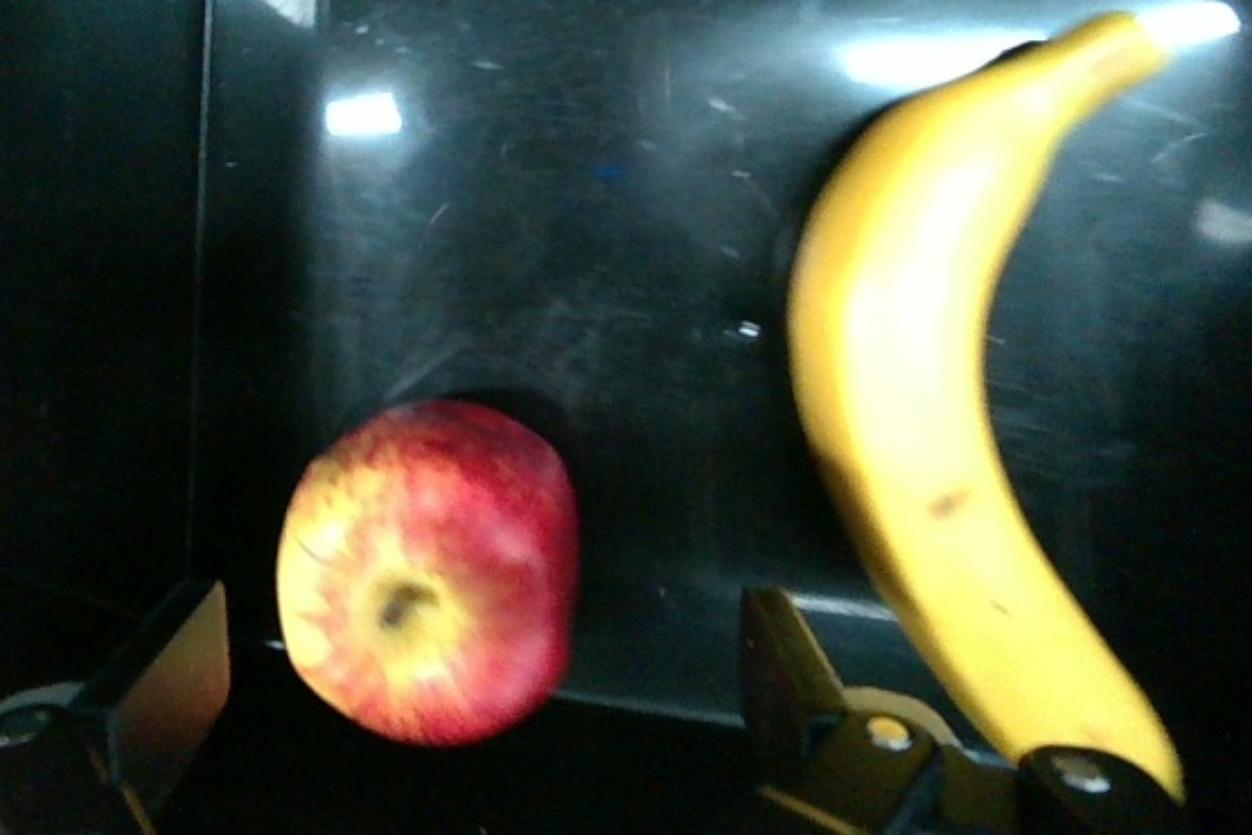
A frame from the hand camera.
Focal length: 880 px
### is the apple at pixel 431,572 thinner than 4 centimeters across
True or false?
False.

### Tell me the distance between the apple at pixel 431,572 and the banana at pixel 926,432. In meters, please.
0.107 meters

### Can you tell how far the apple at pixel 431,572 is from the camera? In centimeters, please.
17.5 centimeters or so.

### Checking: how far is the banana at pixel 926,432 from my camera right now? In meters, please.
0.185 meters.

